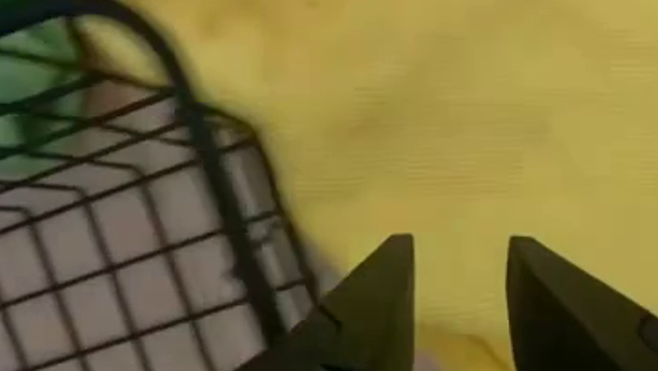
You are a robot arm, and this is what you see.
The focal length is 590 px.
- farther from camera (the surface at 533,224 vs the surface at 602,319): surface at 533,224
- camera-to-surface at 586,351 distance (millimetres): 68
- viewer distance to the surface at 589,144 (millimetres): 199
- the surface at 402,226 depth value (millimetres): 190
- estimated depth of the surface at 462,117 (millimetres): 200
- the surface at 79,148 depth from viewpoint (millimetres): 246
